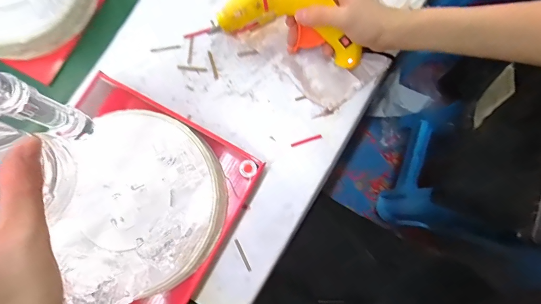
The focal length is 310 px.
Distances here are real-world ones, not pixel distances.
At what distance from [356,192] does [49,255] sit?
1.011 metres

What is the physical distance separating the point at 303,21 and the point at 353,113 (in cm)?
13.1

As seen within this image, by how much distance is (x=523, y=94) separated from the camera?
16.30 inches

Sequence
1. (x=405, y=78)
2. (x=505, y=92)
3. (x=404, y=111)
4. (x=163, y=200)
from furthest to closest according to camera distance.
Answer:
(x=405, y=78) > (x=404, y=111) > (x=505, y=92) > (x=163, y=200)

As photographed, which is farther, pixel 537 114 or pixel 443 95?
pixel 443 95

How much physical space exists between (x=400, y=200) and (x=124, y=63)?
88.5 cm

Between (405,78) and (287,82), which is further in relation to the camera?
(405,78)

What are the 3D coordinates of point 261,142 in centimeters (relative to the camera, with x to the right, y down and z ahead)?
(-1.2, -1.2, 40.0)

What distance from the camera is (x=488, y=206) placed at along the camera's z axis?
41.5 centimetres

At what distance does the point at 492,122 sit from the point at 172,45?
0.482 meters

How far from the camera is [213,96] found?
0.410 m

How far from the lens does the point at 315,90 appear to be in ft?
1.346

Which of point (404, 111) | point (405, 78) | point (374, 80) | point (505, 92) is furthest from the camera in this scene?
point (405, 78)

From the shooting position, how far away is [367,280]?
1.399 ft

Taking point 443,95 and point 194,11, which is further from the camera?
point 443,95

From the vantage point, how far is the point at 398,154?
1057 millimetres

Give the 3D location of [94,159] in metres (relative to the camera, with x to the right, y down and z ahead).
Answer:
(-0.190, 0.008, 0.332)

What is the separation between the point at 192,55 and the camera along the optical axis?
0.418 meters

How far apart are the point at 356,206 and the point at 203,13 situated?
33.01 inches

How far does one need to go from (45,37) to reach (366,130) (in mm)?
975

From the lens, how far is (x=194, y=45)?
0.418 metres

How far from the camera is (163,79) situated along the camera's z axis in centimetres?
41.3

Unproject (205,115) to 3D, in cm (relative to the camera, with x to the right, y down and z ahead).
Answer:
(-8.5, -4.8, 40.5)
